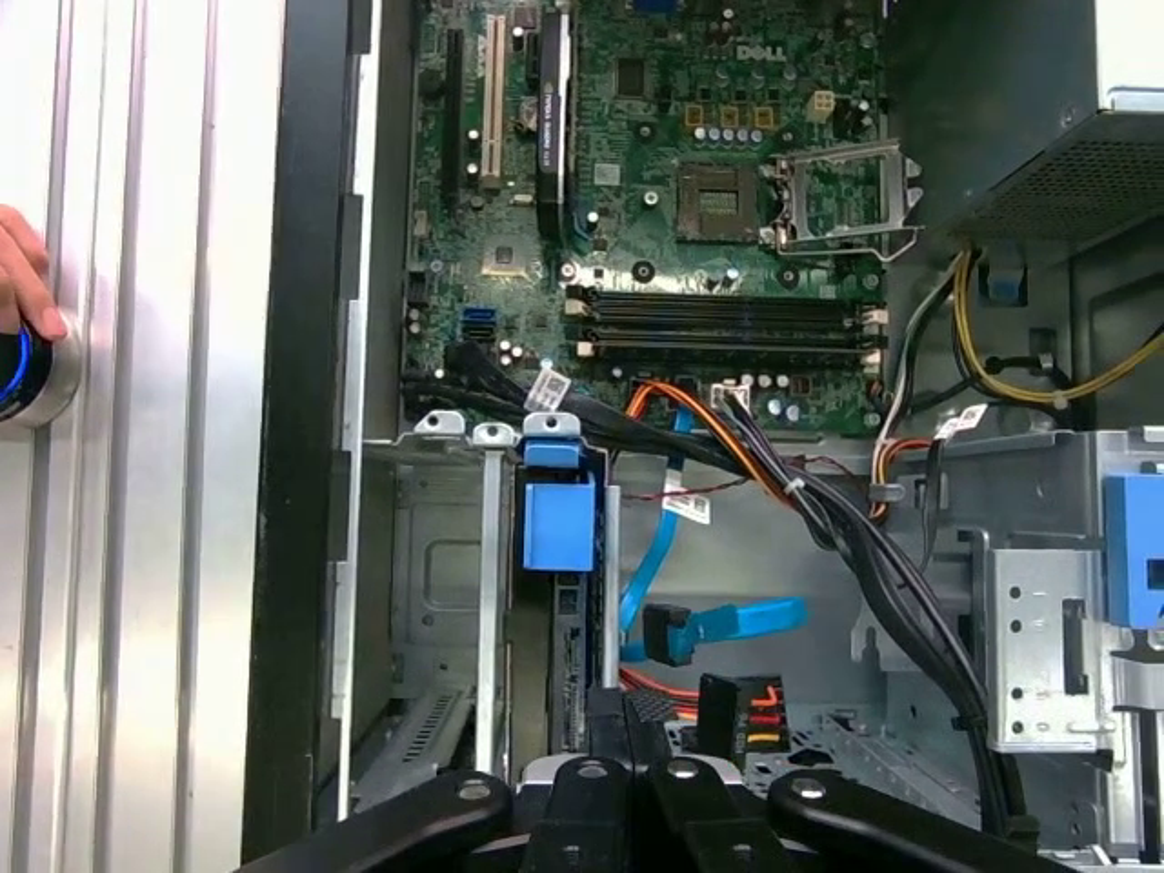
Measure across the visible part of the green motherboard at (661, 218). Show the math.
Actual size ~ 23.8 cm
Opposite edges: (413, 218), (877, 218)
Size in pixels = 877 - 413 = 464 px
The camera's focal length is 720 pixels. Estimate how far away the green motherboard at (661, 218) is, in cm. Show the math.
Depth = focal length * actual size / size in pixels = 720 * 23.8 / 464 = 36.9 cm
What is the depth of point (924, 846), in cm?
9.7
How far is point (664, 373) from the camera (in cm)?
35.9
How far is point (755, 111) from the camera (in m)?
0.374
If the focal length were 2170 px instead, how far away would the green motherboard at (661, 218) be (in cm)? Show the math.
Depth = focal length * actual size / size in pixels = 2170 * 23.8 / 464 = 111.3 cm
